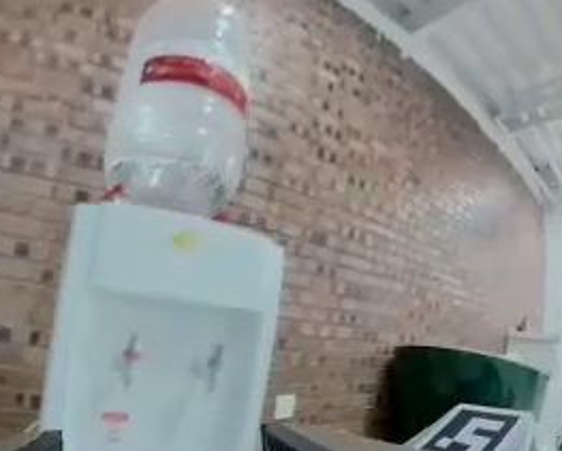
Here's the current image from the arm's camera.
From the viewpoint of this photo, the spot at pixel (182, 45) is 50.2 cm away.
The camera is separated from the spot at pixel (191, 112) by 48.3 cm.
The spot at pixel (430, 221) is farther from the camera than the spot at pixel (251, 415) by 158.2 cm.
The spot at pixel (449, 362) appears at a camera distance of 119.7 cm.
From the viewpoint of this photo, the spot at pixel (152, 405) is 35.5 cm away.
